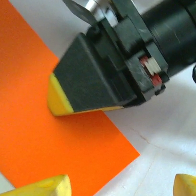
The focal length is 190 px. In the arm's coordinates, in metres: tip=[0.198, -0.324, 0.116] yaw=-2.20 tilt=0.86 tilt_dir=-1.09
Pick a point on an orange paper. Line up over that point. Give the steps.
Orange paper: pixel (9, 95)
Going straight down, the gripper lands at: (74, 178)
Gap right in the picture ≈ -0.065 m
Gap up in the picture ≈ 0.074 m
Picture right, in the arm's axes = (cos(yaw), sin(yaw)) = (cos(-2.20), sin(-2.20)) = (-0.589, -0.808)
Picture up, in the arm's axes = (-sin(yaw), cos(yaw)) = (0.808, -0.589)
Move = gap right × picture right + gap up × picture up = -0.065 × (-0.589, -0.808) + 0.074 × (0.808, -0.589) = (0.098, 0.009) m
Target = tip + move = (0.198, -0.324) + (0.098, 0.009) = (0.296, -0.315) m
Distance to move = √(0.098² + 0.009²) = 0.098 m
Already lined up (within 0.02 m)? 0.098 ≥ 0.02, so no
